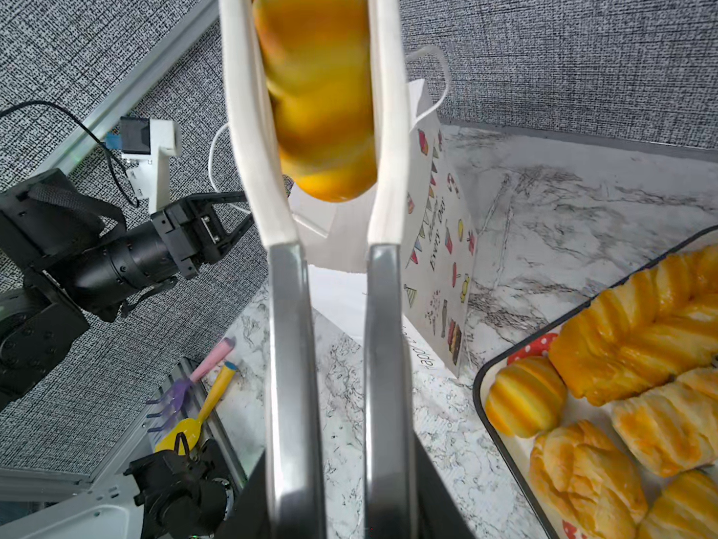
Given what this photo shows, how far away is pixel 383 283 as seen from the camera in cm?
6.7

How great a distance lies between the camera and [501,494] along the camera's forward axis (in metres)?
0.37

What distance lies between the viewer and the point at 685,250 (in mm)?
380

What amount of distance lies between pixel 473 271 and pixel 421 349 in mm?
189

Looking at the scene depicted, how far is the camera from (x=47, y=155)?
466 mm

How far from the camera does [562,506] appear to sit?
12.10 inches

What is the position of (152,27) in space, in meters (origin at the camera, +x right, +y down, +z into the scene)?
(-0.325, -0.358, 0.488)

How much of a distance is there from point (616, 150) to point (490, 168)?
17.5cm

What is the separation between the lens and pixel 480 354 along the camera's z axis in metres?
0.45

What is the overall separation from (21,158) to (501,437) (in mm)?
726

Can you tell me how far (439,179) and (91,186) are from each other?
1.782ft

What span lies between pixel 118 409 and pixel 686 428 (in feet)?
2.88

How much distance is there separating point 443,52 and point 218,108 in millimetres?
438

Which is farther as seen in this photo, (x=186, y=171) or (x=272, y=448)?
(x=186, y=171)

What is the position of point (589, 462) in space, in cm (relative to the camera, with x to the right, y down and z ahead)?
(20.6, 16.1, 30.9)

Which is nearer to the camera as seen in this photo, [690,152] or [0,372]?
[0,372]

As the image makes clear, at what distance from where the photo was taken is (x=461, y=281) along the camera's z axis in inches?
18.01

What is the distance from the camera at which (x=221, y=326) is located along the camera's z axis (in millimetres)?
764

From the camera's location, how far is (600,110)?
1.670 feet

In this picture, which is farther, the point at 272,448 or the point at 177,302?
the point at 177,302

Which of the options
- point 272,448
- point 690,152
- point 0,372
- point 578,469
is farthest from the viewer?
point 690,152

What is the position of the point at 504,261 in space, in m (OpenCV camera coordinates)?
(0.213, -0.012, 0.492)

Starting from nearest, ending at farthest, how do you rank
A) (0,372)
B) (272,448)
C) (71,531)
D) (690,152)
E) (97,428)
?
(272,448) < (0,372) < (71,531) < (690,152) < (97,428)
